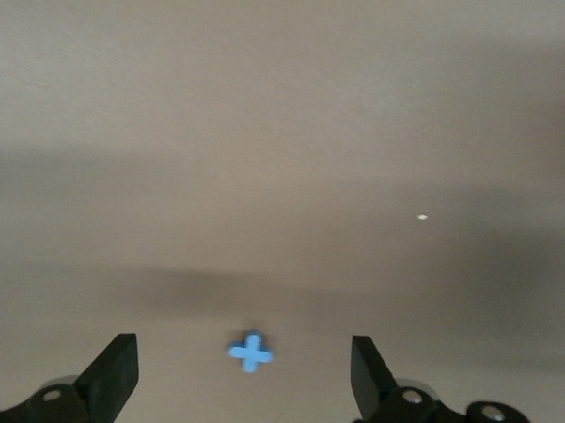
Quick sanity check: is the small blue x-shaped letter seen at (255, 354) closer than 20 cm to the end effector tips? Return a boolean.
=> True
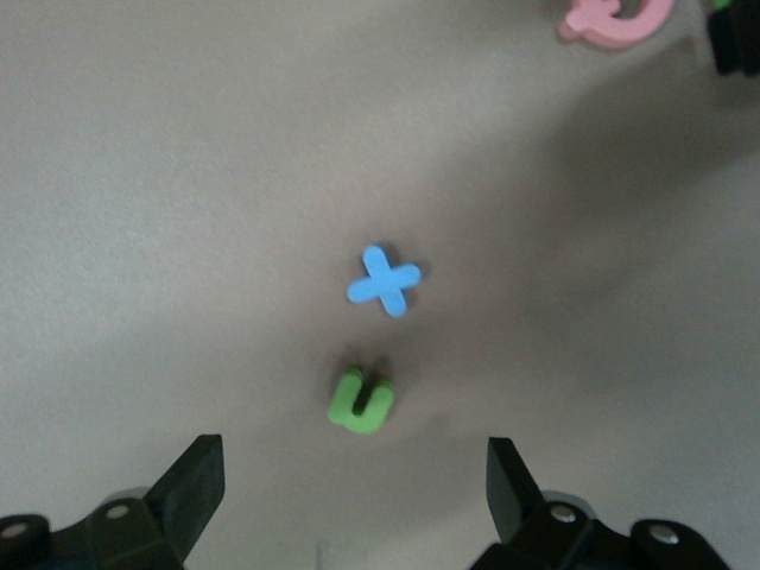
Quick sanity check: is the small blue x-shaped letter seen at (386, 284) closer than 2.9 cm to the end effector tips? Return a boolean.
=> False
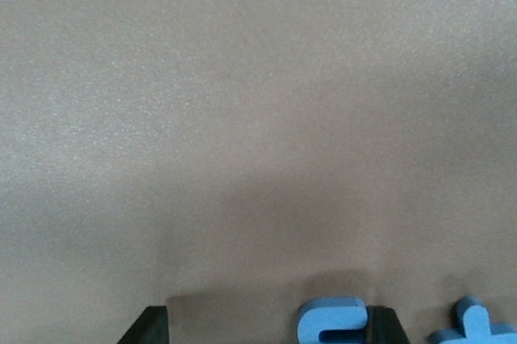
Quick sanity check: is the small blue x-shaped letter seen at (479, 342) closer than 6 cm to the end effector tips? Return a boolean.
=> False
